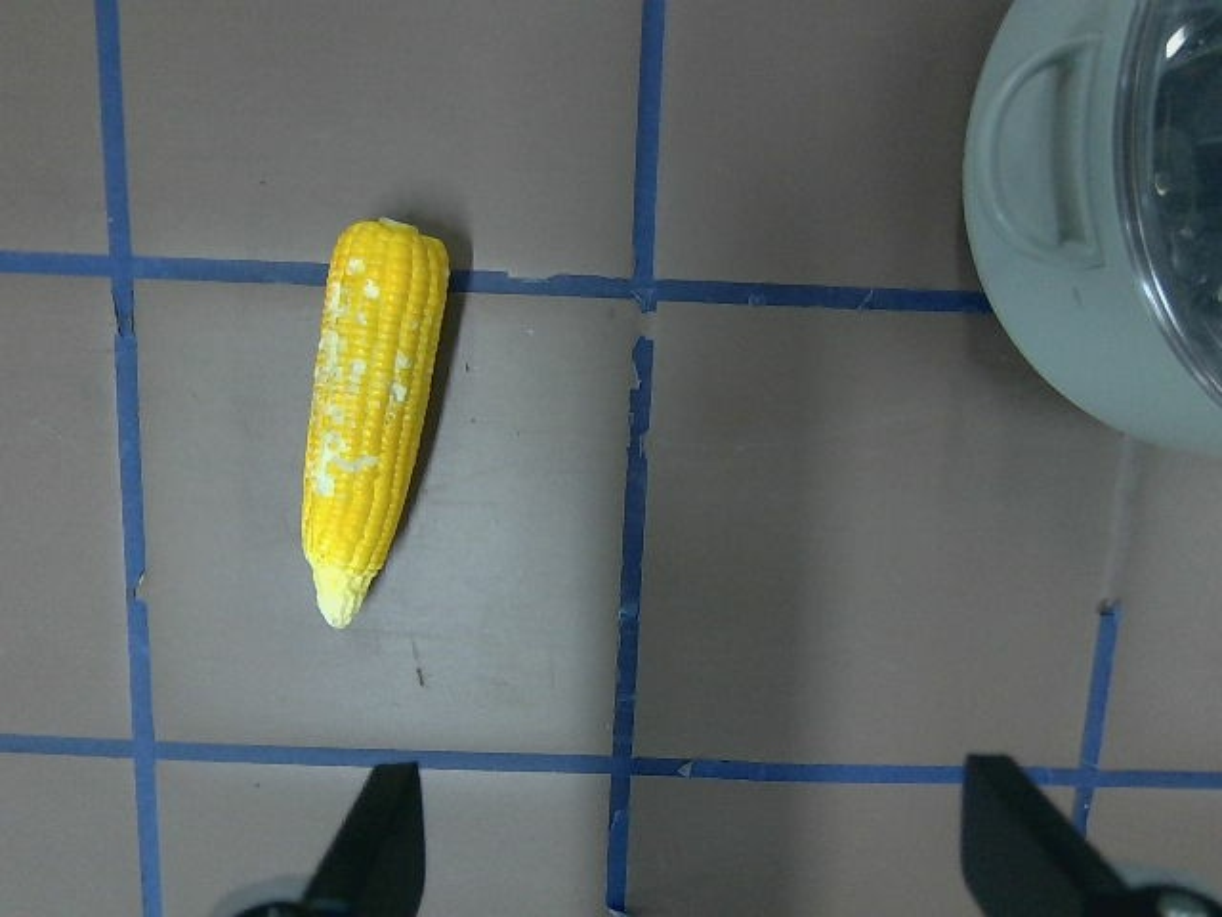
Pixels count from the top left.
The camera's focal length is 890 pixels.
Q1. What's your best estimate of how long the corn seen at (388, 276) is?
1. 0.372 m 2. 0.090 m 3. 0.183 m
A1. 3

